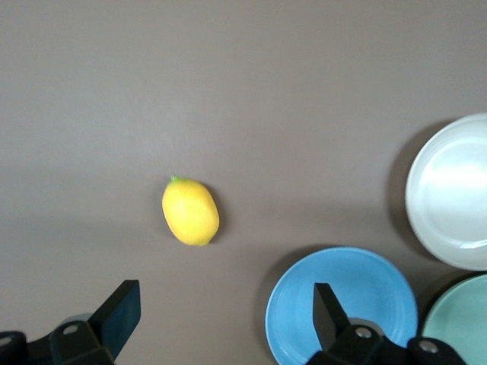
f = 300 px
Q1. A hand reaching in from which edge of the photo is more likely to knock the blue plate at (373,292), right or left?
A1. right

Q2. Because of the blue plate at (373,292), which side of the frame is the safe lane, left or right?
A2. left

